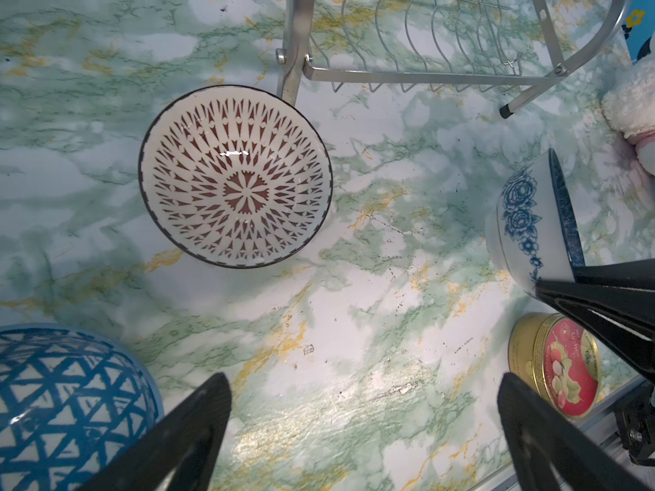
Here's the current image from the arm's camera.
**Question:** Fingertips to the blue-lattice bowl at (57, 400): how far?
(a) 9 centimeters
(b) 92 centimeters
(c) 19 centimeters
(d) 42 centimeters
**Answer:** (c)

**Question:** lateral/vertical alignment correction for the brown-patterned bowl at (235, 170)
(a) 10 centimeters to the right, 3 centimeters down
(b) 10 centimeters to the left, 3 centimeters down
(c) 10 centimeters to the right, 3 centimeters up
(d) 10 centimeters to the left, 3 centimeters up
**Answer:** (d)

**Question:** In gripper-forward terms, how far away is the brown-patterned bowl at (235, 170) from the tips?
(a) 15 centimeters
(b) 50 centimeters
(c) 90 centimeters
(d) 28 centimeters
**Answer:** (a)

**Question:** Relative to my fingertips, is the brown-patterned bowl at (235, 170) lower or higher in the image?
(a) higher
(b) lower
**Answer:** (a)

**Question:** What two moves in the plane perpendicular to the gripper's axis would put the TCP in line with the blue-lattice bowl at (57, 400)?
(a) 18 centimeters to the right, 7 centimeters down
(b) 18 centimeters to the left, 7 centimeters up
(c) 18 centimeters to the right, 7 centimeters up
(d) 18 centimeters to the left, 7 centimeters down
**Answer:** (d)

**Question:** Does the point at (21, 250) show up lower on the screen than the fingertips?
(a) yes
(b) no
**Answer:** (b)

